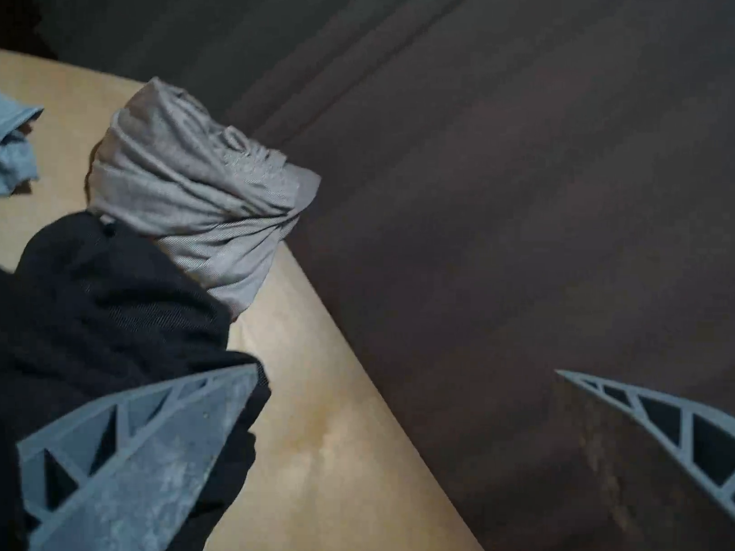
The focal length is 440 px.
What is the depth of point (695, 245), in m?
0.94
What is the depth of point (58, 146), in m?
0.35
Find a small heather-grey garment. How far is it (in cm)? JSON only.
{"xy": [193, 185], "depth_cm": 36.4}
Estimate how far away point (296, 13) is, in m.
1.12
